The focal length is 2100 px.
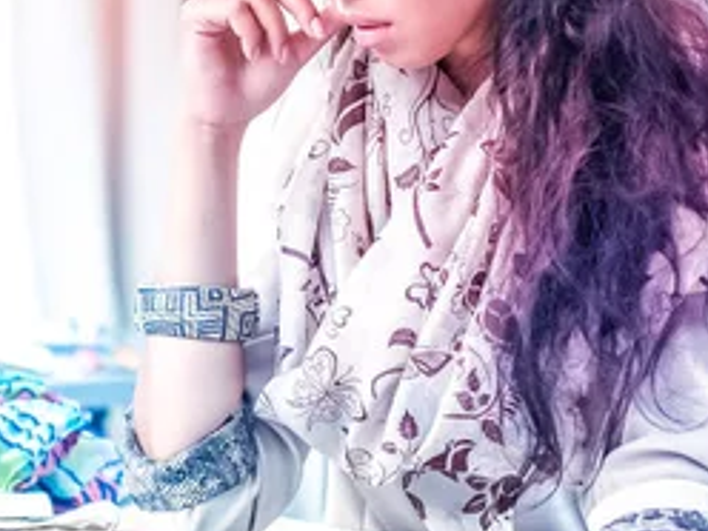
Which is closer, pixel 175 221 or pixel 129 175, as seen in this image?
pixel 175 221

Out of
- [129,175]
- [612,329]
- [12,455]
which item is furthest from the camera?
[129,175]

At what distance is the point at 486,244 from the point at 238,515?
0.24 metres

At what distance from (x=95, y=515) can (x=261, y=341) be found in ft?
0.65

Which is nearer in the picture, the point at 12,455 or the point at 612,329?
the point at 612,329

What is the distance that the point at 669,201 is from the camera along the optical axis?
1308 mm

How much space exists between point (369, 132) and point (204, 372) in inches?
7.8

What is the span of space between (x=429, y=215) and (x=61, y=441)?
1.31 feet

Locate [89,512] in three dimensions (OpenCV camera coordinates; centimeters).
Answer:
(-20, 18, 156)

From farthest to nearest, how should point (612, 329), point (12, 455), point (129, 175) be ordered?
point (129, 175)
point (12, 455)
point (612, 329)

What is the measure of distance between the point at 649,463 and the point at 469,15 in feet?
1.05

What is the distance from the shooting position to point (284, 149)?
147 centimetres

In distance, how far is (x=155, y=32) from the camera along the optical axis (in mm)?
3235

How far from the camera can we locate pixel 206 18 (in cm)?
142

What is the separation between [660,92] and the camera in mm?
1346

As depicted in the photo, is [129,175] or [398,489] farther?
[129,175]

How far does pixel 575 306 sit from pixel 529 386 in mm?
57

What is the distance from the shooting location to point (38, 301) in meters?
3.08

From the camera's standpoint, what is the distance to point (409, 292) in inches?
53.3

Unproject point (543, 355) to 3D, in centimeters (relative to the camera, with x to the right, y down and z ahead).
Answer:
(12, 6, 130)

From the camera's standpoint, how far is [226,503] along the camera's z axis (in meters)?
1.37

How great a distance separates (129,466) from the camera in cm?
143

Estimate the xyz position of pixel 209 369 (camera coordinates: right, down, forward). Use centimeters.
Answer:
(-10, 7, 141)
